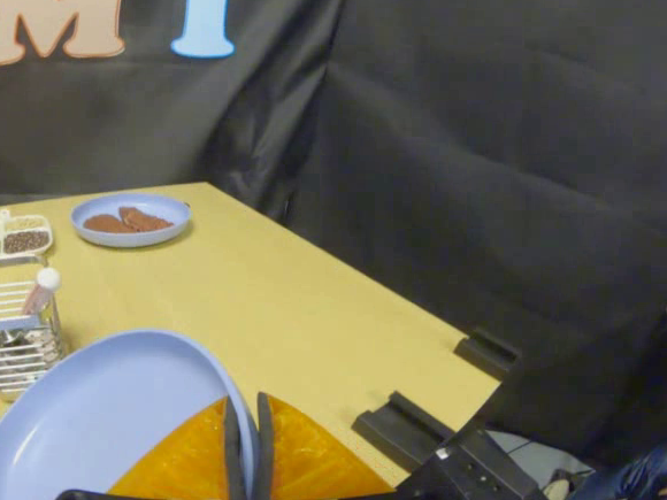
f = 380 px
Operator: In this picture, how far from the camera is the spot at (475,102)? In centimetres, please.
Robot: 77 centimetres
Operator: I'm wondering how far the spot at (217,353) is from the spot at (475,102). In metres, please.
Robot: 0.80 metres
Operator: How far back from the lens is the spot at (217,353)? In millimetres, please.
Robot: 361 millimetres
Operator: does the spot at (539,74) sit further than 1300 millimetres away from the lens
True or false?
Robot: false
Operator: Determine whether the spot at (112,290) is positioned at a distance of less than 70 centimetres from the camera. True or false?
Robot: true
